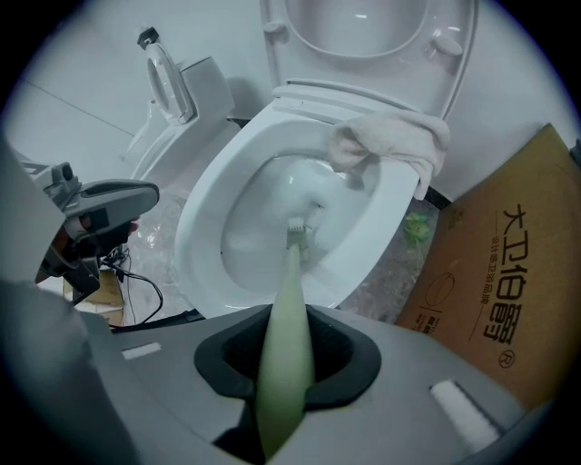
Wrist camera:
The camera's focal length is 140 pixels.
closest to lens, the handle seen at x=286, y=337 or point x=320, y=301	The handle seen at x=286, y=337.
farther from camera (the bowl seen at x=204, y=228 vs point x=303, y=210)	Point x=303, y=210.
the handle seen at x=286, y=337 distance from the bowl seen at x=204, y=228	24.3 cm.
point x=231, y=123 distance from viewpoint	61.9 cm.
